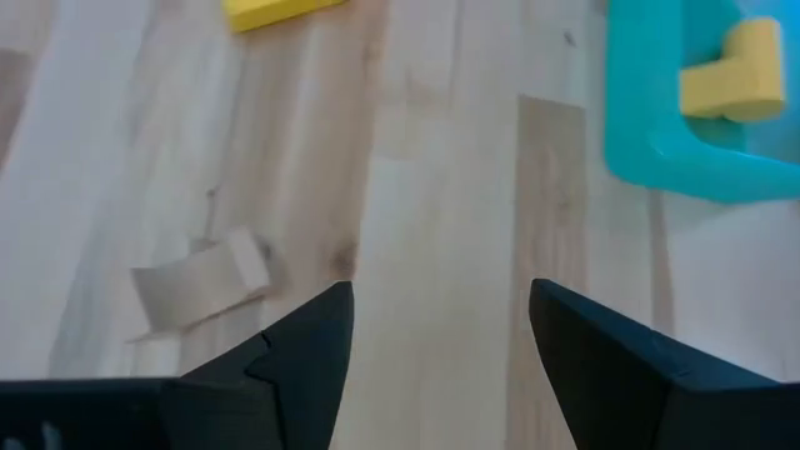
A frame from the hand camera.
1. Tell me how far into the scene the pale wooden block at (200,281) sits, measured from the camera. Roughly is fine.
Roughly 20 centimeters.
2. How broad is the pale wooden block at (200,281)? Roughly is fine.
That'd be about 3 centimeters.
